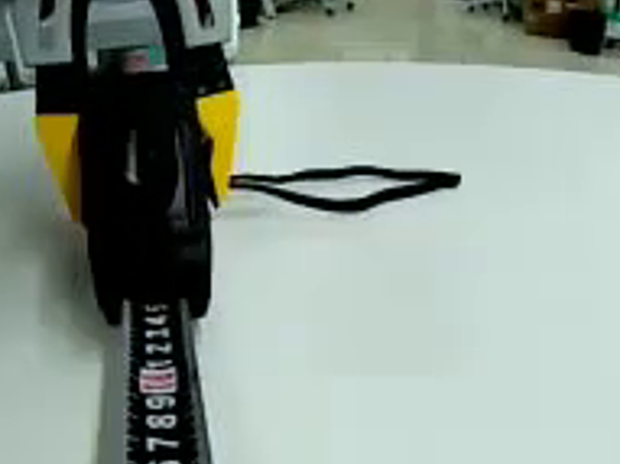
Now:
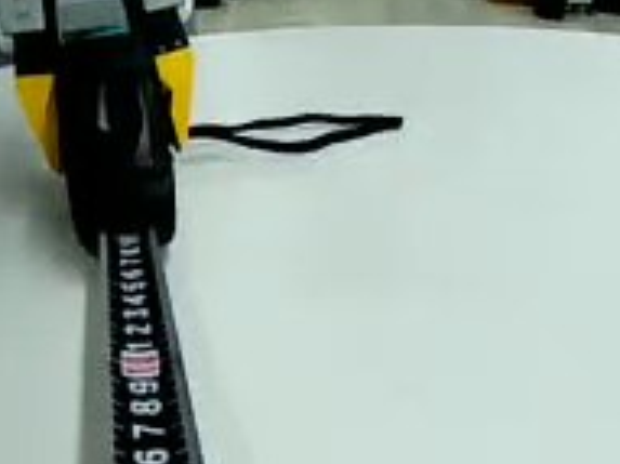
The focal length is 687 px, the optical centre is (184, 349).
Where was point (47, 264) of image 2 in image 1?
[60, 317]
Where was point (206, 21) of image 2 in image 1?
[243, 47]
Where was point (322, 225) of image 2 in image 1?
[359, 289]
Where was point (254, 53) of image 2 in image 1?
[291, 86]
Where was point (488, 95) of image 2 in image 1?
[533, 145]
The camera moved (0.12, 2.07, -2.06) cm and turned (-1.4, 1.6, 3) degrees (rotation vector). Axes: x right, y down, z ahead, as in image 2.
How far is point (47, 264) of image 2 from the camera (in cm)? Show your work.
In image 1: (60, 317)
Lens distortion: small
With the camera's turn undone = (60, 317) rotated by (1.4, -1.6, -3) degrees = (38, 307)
Parallax in y = 307 - 264 = 43 px
Pixels from centre = 307 - 349 = -42 px
Depth = (focal length * move down - pixels from centre * move ahead) / parallax = (687 * 2.07 - (-42) * (-2.06)) / 43 = (1422.09 - 86.52) / 43 = 1335.57 / 43 = 31.1 cm
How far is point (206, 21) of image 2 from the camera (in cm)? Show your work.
In image 1: (243, 47)
Lens distortion: too large to triangulate
Depth by eye ≈ 354.5 cm
